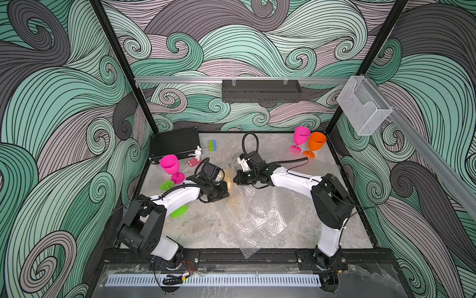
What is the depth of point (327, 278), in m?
0.74
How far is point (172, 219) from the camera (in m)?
0.86
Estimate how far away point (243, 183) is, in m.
0.80
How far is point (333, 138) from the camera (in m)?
1.23
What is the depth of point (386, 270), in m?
0.72
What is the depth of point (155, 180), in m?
1.00
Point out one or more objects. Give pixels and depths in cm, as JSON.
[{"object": "bubble wrapped orange glass", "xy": [316, 140], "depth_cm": 97.9}, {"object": "black ribbed case", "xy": [183, 142], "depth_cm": 119.7}, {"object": "white slotted cable duct", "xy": [308, 279], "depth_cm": 71.0}]
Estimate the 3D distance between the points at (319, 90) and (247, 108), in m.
0.42
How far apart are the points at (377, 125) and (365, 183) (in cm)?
31.9
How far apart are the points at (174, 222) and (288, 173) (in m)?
0.59
